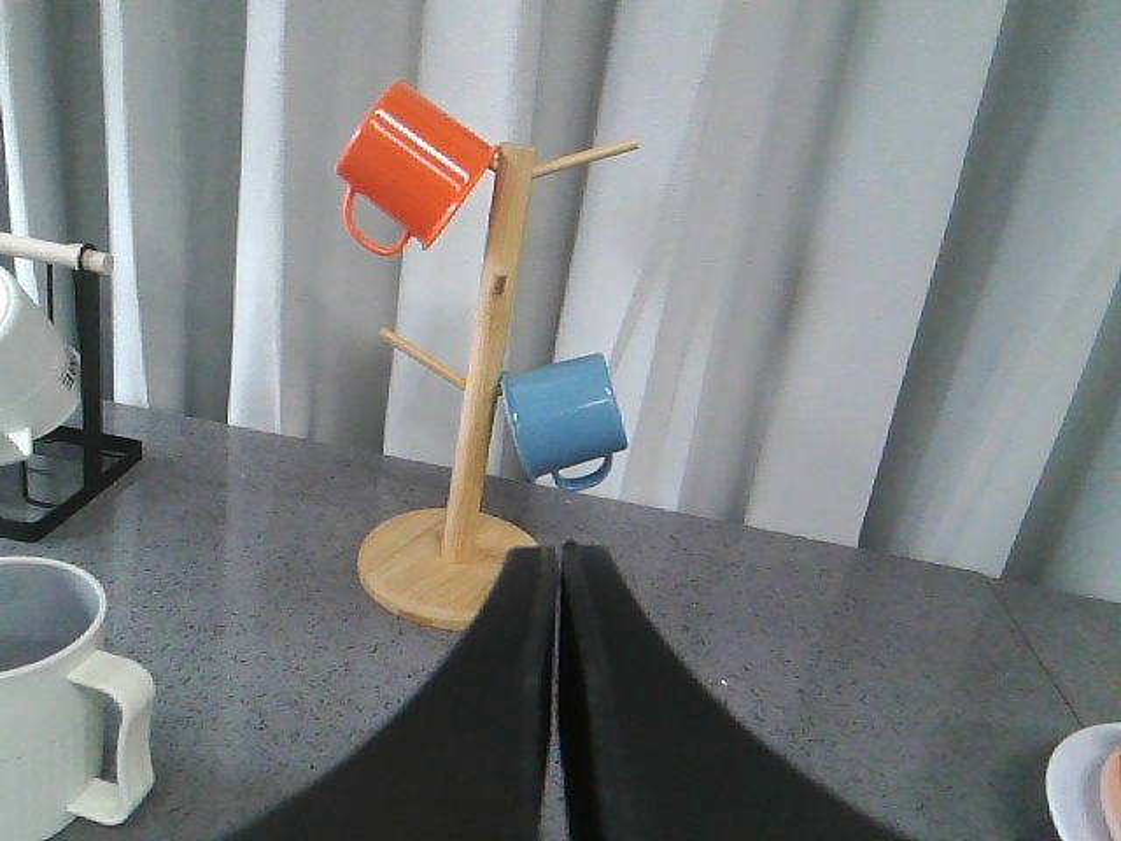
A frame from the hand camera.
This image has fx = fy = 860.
Question: is the cup located at [563, 410] thinner than 8.6 centimetres across
Answer in JSON.
Answer: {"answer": true}

Question: What's the z-distance of the cup located at [563, 410] from the camera, in centimeters? Answer in JSON.
Answer: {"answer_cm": 53.4}

